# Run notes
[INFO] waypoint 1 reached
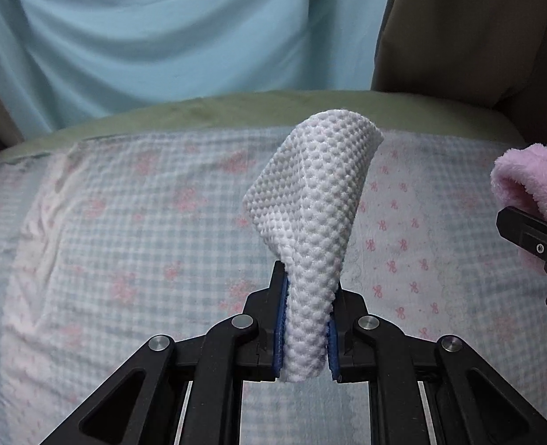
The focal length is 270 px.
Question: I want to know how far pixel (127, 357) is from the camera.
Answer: Around 11.0 inches.

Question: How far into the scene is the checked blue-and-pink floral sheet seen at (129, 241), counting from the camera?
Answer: Around 13.9 inches.

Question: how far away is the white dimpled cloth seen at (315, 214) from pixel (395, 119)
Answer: Around 17.0 inches.

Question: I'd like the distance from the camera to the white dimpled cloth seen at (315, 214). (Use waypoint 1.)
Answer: Around 4.0 inches.

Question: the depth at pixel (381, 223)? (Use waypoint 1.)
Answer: Around 13.6 inches.

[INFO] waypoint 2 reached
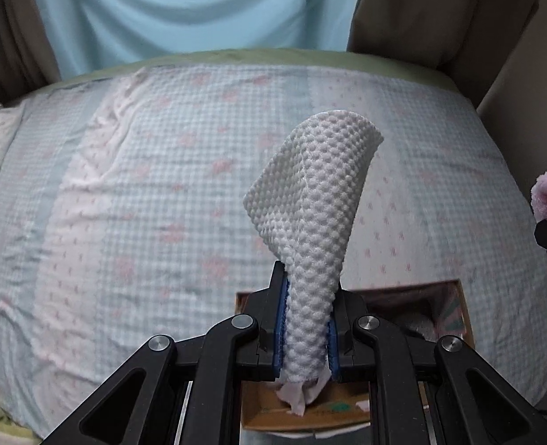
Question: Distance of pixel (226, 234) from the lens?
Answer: Around 18.0 inches.

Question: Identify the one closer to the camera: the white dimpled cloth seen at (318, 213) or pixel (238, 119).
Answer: The white dimpled cloth seen at (318, 213).

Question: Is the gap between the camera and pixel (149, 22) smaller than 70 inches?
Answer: Yes.

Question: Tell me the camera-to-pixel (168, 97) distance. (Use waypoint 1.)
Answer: Around 27.7 inches.

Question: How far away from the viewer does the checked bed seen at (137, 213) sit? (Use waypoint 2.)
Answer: Around 18.3 inches.

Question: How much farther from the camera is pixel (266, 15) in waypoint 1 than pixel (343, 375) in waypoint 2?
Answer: 17.7 inches.

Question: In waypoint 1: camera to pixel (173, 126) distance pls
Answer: Around 17.9 inches.

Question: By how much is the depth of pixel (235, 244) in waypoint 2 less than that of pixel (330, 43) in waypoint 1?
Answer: 5.4 inches.

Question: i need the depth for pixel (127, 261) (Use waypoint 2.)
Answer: Around 16.8 inches.

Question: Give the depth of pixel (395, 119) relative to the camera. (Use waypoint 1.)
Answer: Around 17.2 inches.

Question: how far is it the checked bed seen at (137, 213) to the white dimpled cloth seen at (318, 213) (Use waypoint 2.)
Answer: Around 17.8 inches.

